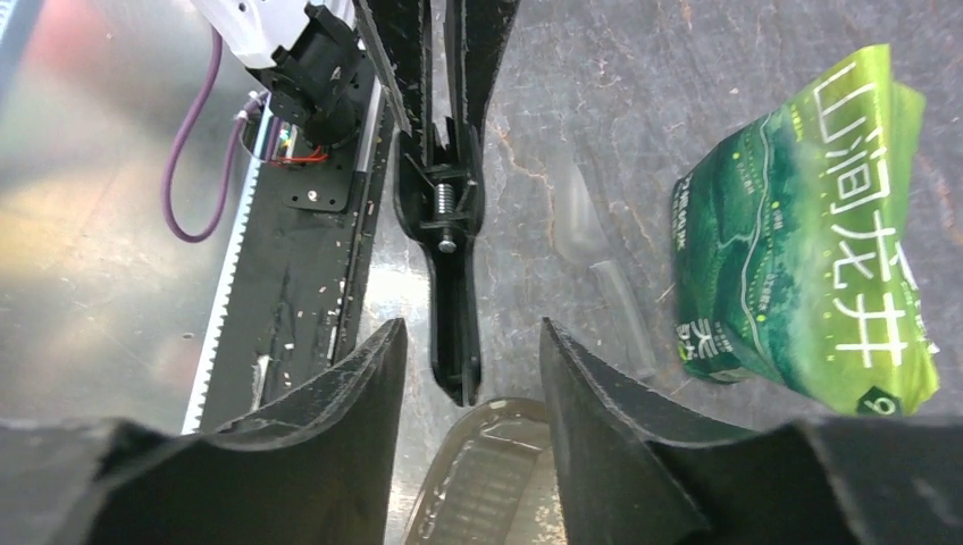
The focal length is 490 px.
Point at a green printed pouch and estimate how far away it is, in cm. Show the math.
Pixel: (797, 286)
Edges: (795, 97), (809, 395)
Size in pixels = sqrt((809 - 795)^2 + (395 - 97)^2) = 298 px
Actual size: about 21.1 cm
Distance from the camera = focal length * actual size / size in pixels = 490 * 21.1 / 298 = 34.7 cm
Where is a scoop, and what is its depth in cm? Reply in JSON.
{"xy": [583, 249], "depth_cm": 45.4}
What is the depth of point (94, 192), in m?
0.528
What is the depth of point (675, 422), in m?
0.074
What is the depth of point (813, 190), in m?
0.336
